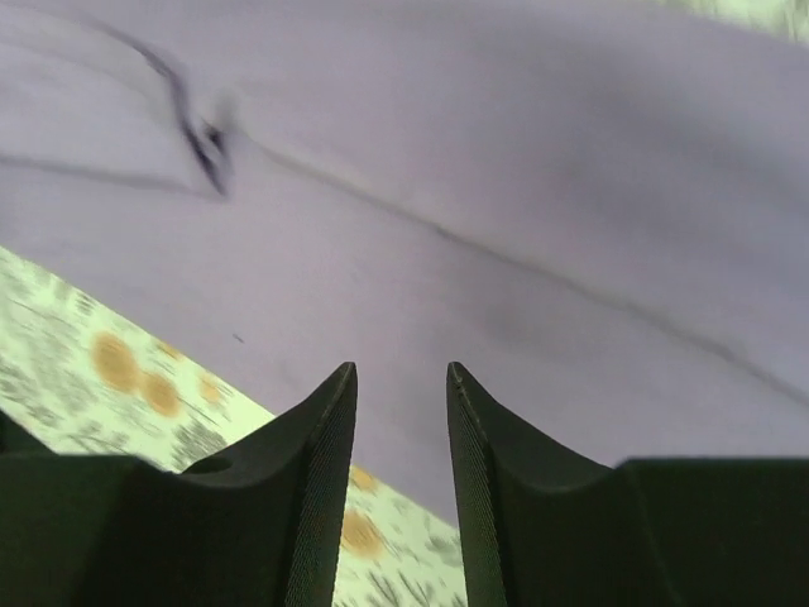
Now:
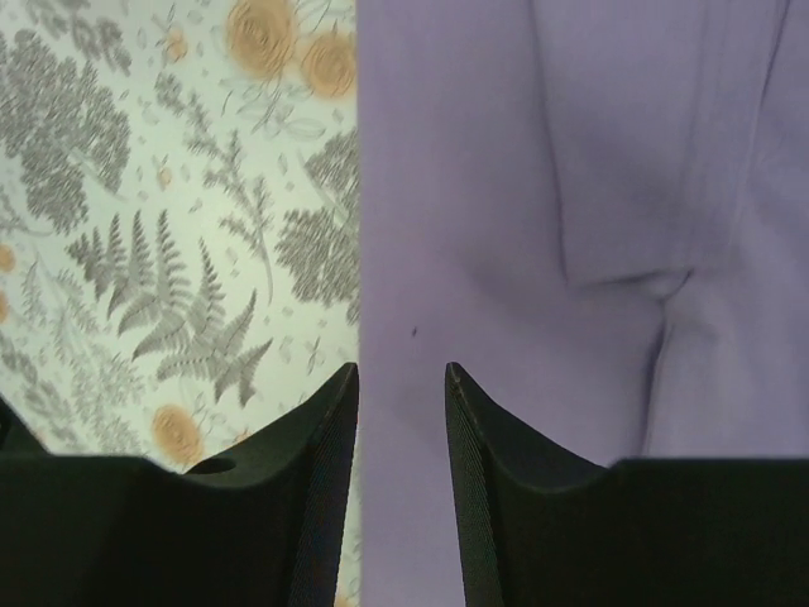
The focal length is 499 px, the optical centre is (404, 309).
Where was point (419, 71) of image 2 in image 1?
out of view
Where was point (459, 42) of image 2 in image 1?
out of view
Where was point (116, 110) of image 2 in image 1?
out of view
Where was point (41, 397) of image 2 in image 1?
[13, 384]
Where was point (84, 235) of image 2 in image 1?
out of view
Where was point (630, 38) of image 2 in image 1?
out of view
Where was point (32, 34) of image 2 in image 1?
out of view
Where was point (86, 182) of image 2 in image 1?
out of view
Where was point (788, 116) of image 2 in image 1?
out of view
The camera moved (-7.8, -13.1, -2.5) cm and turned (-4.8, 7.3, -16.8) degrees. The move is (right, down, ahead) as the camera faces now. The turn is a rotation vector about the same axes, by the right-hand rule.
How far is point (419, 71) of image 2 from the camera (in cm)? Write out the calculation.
In image 1: out of view, so can't triangulate
Depth by eye ≈ 21.1 cm
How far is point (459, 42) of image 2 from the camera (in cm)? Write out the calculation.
In image 1: out of view, so can't triangulate
Depth by eye ≈ 20.3 cm
